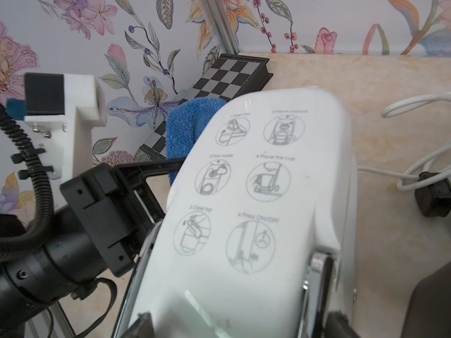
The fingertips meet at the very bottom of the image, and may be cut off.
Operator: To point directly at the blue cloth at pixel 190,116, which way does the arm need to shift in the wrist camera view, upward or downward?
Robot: The gripper should go up.
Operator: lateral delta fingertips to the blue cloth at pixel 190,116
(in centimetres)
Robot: It's 4.2cm to the left.
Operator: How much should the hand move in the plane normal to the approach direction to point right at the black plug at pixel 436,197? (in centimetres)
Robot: It's 22.0cm to the right and 2.7cm down.
